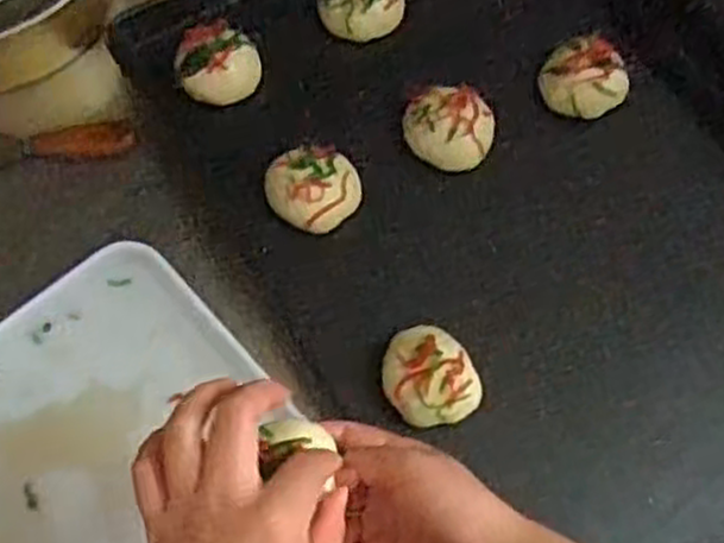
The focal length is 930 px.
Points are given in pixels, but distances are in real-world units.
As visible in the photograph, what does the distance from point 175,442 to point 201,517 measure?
0.038 m

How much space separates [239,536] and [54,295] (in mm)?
333

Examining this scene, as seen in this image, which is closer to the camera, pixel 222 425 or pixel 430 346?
pixel 222 425

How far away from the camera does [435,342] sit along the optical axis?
637 mm

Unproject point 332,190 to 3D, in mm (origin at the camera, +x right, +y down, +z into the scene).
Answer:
(-22, -60, 694)

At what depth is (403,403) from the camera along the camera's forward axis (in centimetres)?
63.7

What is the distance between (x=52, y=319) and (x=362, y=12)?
13.79 inches

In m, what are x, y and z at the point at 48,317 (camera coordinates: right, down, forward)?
(-0.230, 0.034, 0.673)

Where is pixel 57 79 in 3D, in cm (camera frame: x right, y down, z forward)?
(-27.5, -17.4, 83.1)

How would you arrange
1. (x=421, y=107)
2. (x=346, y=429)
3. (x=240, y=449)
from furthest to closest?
(x=421, y=107), (x=346, y=429), (x=240, y=449)

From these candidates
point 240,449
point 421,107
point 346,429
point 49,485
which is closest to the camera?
point 240,449

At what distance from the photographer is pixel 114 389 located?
66.5 cm

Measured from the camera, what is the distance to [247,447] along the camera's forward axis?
1.407ft

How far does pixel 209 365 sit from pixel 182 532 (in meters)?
0.257

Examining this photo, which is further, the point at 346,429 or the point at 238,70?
the point at 238,70

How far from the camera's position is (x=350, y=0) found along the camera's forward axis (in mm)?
770

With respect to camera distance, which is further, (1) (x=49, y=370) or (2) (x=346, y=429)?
(1) (x=49, y=370)

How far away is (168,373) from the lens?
2.191 feet

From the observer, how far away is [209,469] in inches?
16.60

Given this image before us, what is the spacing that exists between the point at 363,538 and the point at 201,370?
0.194 m

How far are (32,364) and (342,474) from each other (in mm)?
280

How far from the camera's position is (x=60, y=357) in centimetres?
67.0

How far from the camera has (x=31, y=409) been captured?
2.135 ft
